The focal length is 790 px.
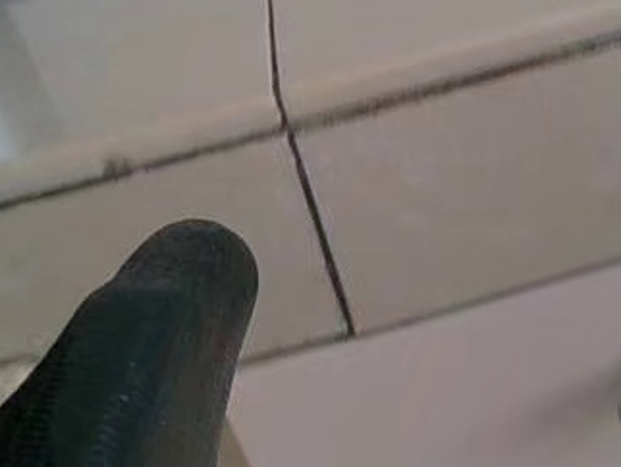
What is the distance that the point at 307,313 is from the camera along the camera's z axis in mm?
241

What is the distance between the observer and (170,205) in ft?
0.715

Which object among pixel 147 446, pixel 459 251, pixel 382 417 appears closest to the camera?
pixel 147 446

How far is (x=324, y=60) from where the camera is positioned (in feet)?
0.721

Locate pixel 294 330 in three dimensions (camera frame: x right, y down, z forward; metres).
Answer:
(-0.005, 0.029, 0.244)

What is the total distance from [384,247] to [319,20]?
8.1 centimetres

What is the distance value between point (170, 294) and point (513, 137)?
15.2cm

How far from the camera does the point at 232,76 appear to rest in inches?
9.00

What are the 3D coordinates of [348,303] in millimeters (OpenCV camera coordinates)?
(12, 21, 240)

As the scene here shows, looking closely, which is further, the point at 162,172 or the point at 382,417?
the point at 382,417

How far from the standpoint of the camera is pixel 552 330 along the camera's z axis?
25.7 centimetres

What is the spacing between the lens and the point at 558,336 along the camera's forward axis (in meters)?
0.258

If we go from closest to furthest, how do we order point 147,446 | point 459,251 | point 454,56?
point 147,446 → point 454,56 → point 459,251

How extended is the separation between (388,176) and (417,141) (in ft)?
0.042

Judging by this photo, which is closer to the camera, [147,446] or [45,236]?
[147,446]

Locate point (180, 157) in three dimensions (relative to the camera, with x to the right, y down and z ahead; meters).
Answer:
(-0.034, -0.020, 0.212)

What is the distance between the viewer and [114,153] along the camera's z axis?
0.211 metres

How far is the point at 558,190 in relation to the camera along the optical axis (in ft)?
0.735

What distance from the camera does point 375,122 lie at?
0.685ft

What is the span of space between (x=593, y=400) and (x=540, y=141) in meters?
0.109

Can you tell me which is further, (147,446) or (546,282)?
(546,282)

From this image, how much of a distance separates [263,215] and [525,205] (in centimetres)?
7.6
